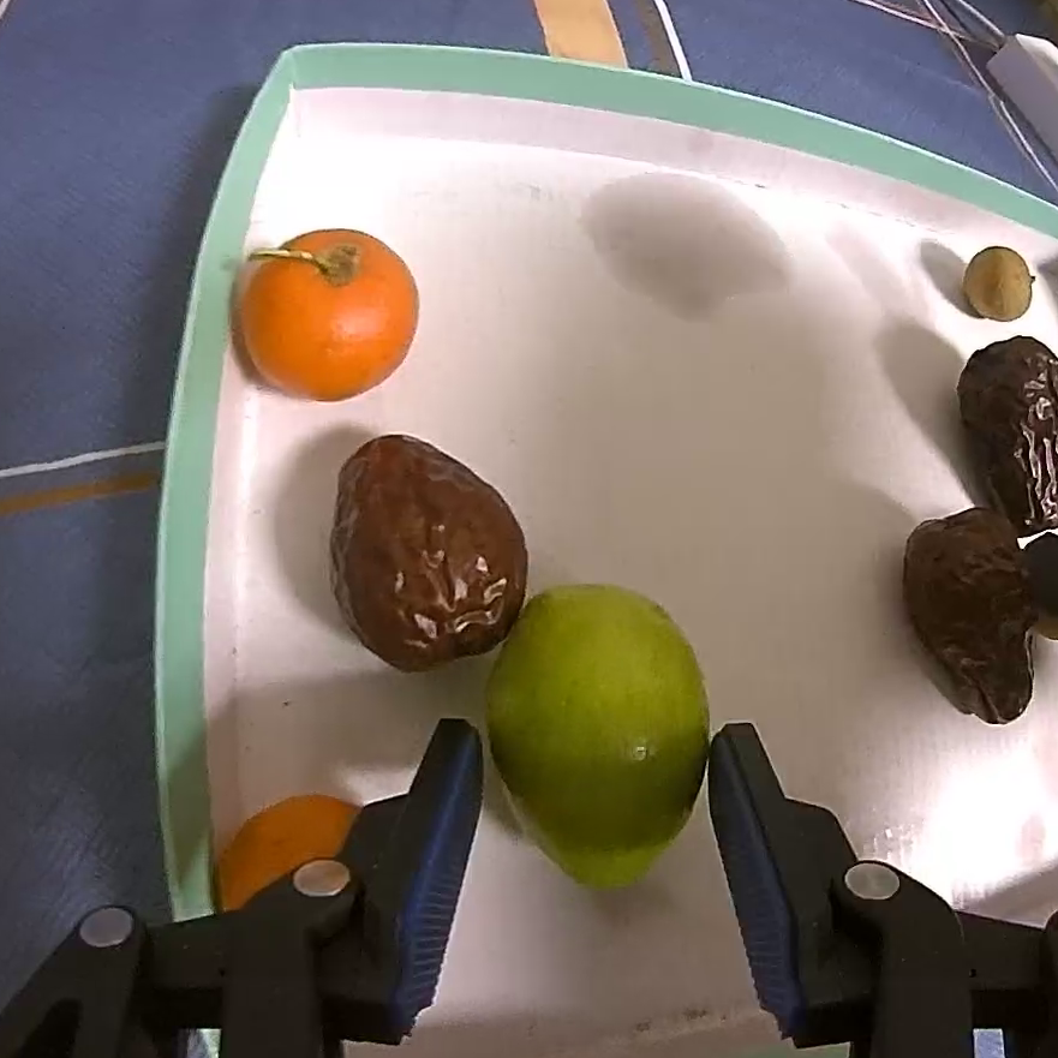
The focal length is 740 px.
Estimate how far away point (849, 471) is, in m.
0.181
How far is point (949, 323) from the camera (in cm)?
21.0
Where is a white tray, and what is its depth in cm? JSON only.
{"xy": [698, 336], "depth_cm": 17.8}
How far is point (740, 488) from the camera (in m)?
0.170
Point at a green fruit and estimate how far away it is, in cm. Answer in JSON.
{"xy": [598, 705], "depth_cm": 10.6}
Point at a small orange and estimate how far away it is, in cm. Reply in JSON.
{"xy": [324, 315], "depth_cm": 12.4}
